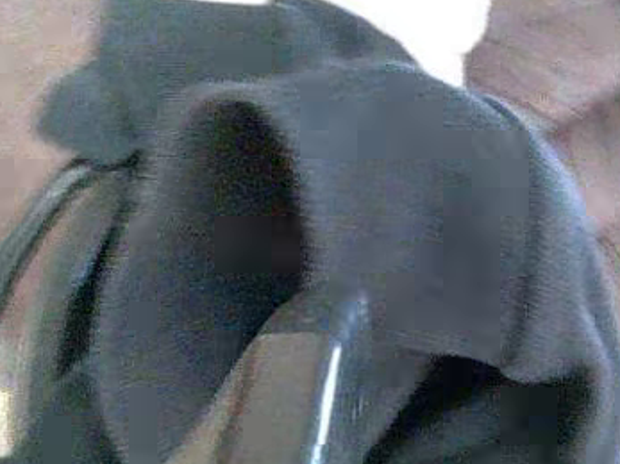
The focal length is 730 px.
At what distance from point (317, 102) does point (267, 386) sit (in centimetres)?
5.2

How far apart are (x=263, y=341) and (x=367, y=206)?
0.038 metres

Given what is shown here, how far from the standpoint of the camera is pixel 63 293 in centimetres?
19.0

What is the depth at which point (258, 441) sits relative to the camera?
6.3 cm

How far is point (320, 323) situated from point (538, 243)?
54 mm

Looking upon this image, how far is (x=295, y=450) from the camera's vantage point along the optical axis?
6.1cm

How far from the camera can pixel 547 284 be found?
0.115 metres

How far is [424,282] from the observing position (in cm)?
11.5

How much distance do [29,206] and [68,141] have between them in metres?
0.022

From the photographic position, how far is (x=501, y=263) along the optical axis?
11.6 centimetres

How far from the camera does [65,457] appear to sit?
0.131 meters

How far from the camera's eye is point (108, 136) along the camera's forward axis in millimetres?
222

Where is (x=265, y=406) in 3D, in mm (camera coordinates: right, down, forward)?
(-4, 16, 66)

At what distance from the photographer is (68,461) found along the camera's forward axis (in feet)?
0.428

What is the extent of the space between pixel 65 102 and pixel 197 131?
0.451 ft

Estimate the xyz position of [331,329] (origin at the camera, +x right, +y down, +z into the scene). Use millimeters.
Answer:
(3, 10, 78)

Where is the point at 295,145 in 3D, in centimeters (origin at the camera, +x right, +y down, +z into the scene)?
(-0.2, -1.2, 10.3)
